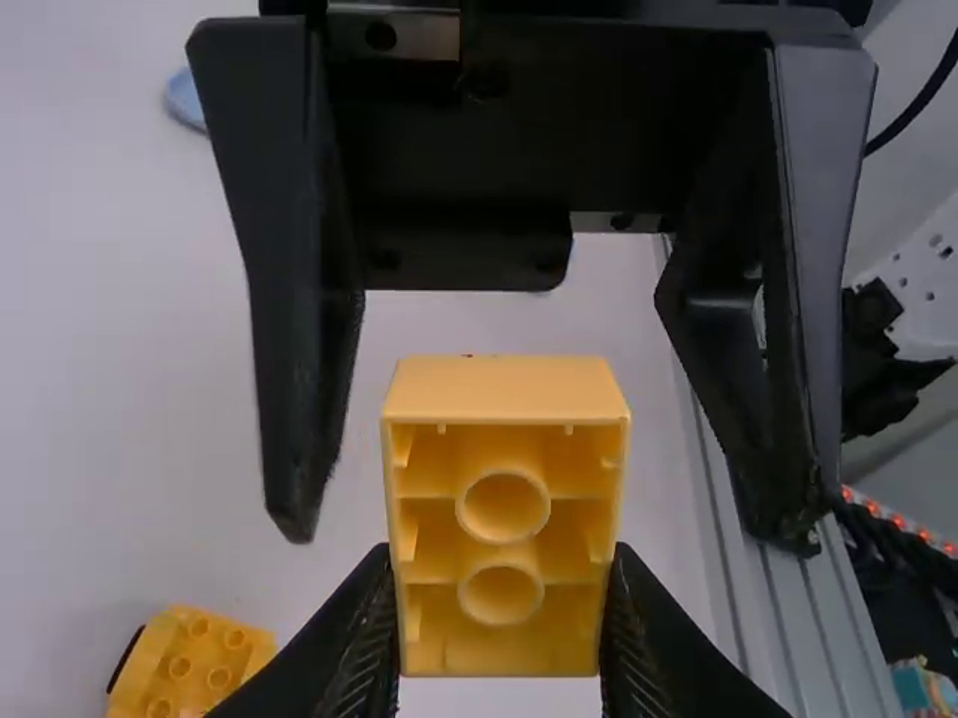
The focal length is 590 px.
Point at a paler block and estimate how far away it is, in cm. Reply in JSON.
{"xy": [506, 448], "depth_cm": 7.7}
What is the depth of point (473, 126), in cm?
11.7
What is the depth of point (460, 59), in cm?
10.9
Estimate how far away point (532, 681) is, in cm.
32.8
